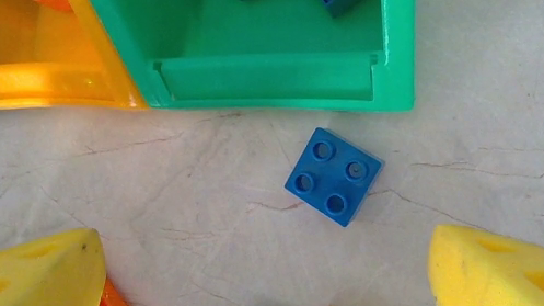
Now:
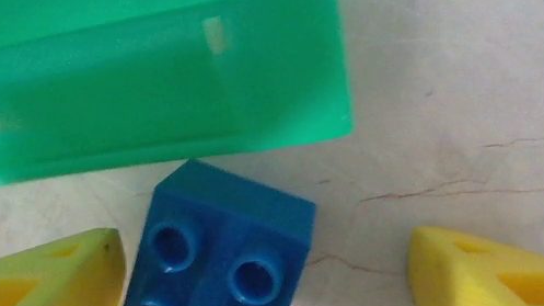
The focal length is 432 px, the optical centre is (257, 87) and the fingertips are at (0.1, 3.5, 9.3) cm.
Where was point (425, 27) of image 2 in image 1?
[457, 87]
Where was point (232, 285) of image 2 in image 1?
[347, 173]
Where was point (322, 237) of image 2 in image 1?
[388, 179]
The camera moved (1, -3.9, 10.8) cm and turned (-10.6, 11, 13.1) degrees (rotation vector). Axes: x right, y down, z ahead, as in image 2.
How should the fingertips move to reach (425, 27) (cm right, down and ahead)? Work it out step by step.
Same point in image 1: (457, 87)
Lens distortion: small
With the camera's turn undone = (457, 87) rotated by (10.6, -11, -13.1) degrees = (354, -25)
Shift in x = 354 − 425 = -71 px
Pixels from centre = 354 − 257 = 97 px
Depth = (focal length × move right − pixels from centre × move ahead) / shift = (432 × 1 − 97 × 10.8) / (-71) = (432 − 1047.6) / (-71) = -615.6 / (-71) = 8.7 cm
Right of the camera = (x − centre x) × depth / focal length = (425 − 257) × 8.7 / 432 = 3.4 cm
Down from the camera = (y − centre y) × depth / focal length = (27 − 87) × 8.7 / 432 = -1.2 cm
From the fingertips = (right, down, depth) − fingertips = (3.4, -1.2, 8.7) − (0.1, 3.5, 9.3) = (3.3, -4.7, -0.6) cm
Would closing now pinch that exact spot? no
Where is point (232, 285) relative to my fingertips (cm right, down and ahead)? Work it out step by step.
Same point in image 1: (347, 173)
Lens distortion: small
With the camera's turn undone = (347, 173) rotated by (10.6, -11, -13.1) degrees = (270, 79)
Shift in y = 79 − 285 = -206 px
Pixels from centre = 79 − 87 = -8 px
Depth = (focal length × move down − pixels from centre × move ahead) / shift = (432 × (-3.9) − (-8) × 10.8) / (-206) = (-1684.8 − (-86.4)) / (-206) = -1598.4 / (-206) = 7.8 cm
Right of the camera = (x − centre x) × depth / focal length = (232 − 257) × 7.8 / 432 = -0.5 cm
Down from the camera = (y − centre y) × depth / focal length = (285 − 87) × 7.8 / 432 = 3.6 cm
From the fingertips = (right, down, depth) − fingertips = (-0.5, 3.6, 7.8) − (0.1, 3.5, 9.3) = (-0.6, 0.1, -1.5) cm
Would closing now pinch that exact spot? yes
